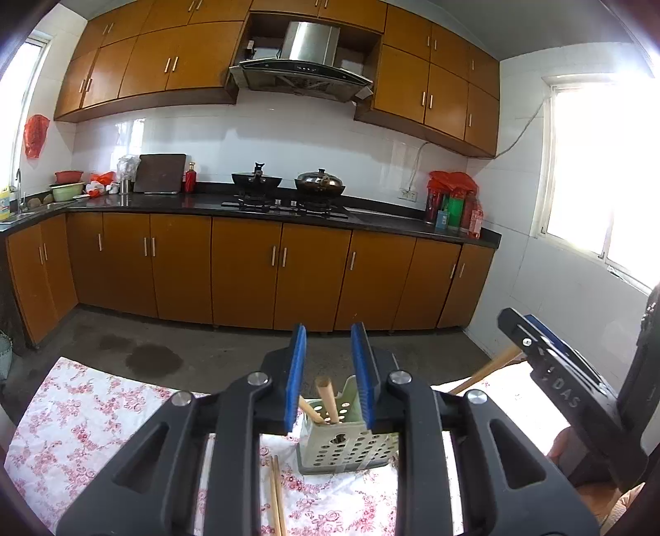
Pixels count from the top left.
<question>Tell me which of the surface at (482, 176) and the surface at (166, 85) is more distant from the lens.</question>
<answer>The surface at (482, 176).</answer>
<question>Which sits closer to the camera, the surface at (193, 182) or the surface at (403, 207), in this frame?</question>
<answer>The surface at (193, 182).</answer>
<question>Is the surface at (461, 201) nearer to the point the photo was taken from than the surface at (345, 467)? (yes/no)</question>
<answer>No.</answer>
<question>How far back from the lens is the surface at (479, 203) (cm)?</question>
<answer>183 centimeters.</answer>
